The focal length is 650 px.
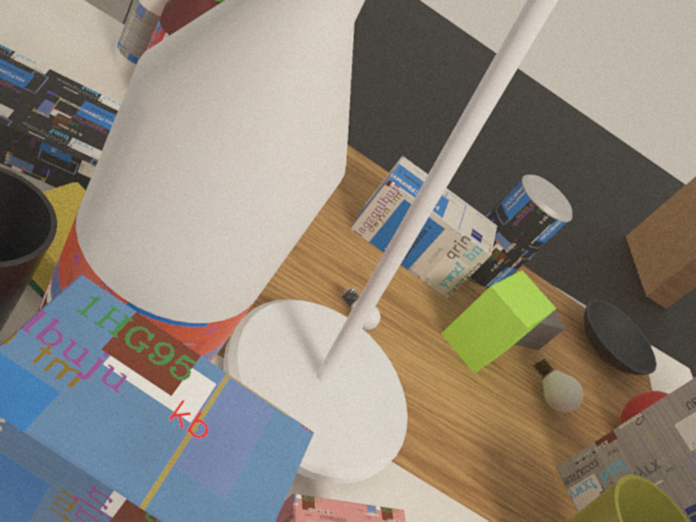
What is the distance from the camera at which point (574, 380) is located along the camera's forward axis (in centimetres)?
62.9

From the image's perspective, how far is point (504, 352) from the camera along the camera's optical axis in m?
0.662

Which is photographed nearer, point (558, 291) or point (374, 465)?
point (374, 465)

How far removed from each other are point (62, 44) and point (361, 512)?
50.7 cm

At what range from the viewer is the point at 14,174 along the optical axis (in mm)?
340

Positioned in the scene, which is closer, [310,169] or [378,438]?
[310,169]

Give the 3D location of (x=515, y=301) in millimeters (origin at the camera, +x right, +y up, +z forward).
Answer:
(151, -36, 585)

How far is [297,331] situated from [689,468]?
31.5 cm

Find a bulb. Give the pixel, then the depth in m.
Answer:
(558, 387), 0.623 m

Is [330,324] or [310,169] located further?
[330,324]

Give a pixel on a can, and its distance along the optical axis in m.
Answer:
[522,227], 0.664 m

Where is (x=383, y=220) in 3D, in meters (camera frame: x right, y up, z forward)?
(0.035, 0.040, 0.644)

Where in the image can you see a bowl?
(618,339)

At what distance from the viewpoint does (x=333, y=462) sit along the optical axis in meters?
0.436

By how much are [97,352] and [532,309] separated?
1.477ft

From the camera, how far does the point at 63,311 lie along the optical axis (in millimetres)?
222

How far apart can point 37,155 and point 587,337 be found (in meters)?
0.606

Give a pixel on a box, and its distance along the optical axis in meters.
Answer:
[441, 237], 0.635 meters

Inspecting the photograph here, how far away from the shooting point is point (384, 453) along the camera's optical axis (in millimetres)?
465

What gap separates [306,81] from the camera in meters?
0.217

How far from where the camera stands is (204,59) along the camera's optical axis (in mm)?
216
